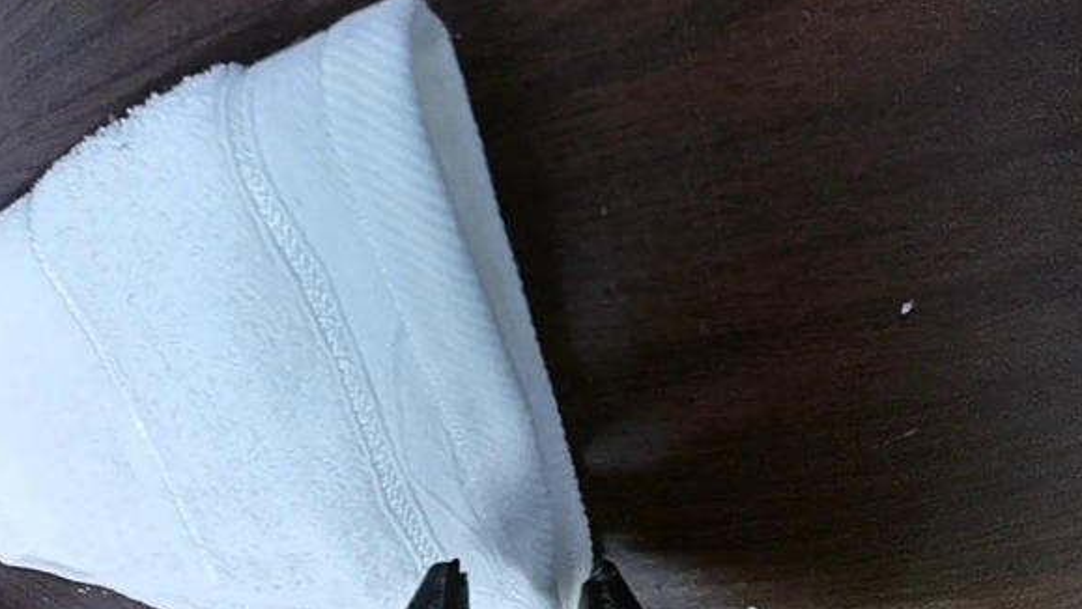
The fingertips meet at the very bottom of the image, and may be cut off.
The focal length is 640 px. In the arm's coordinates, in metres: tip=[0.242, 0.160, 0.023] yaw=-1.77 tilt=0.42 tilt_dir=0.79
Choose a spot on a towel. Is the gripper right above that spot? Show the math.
Towel: at (227, 383)
Where the gripper would land: (522, 589)
Error right in the picture ≈ -0.058 m
Error up in the picture ≈ 0.027 m
Picture right, in the arm's axes = (cos(yaw), sin(yaw)) = (cos(-1.77), sin(-1.77)) = (-0.198, -0.980)
Picture up, in the arm's axes = (-sin(yaw), cos(yaw)) = (0.980, -0.198)
Move = error right * picture right + error up * picture up = -0.058 * (-0.198, -0.980) + 0.027 * (0.980, -0.198) = (0.038, 0.051) m
Goal = tip + move = (0.242, 0.160) + (0.038, 0.051) = (0.280, 0.211) m
Length of the move = sqrt(0.038^2 + 0.051^2) = 0.064 m
Lined up (within 0.02 m)? 0.064 >= 0.02, so no
